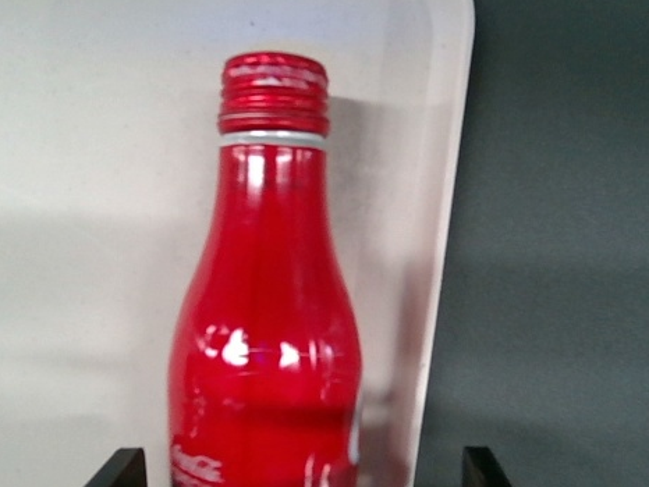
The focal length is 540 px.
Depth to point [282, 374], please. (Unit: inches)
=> 4.8
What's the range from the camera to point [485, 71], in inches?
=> 6.9
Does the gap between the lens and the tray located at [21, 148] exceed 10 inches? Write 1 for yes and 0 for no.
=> 0
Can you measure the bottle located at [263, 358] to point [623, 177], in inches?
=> 5.3
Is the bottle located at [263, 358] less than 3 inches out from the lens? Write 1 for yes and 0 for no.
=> 0
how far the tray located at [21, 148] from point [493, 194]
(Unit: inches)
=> 6.0
